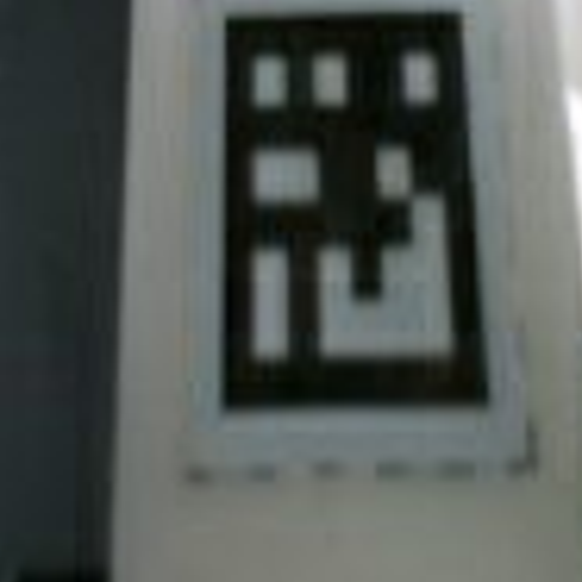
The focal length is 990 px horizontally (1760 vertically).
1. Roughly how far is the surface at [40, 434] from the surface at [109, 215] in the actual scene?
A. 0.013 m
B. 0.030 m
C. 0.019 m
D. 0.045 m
B
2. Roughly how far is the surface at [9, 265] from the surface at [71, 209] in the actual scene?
0.014 m
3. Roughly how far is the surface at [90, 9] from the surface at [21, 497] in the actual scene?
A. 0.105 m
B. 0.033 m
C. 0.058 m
C
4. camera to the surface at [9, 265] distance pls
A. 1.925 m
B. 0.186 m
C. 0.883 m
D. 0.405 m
B
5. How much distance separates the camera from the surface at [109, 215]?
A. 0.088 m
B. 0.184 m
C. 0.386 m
B
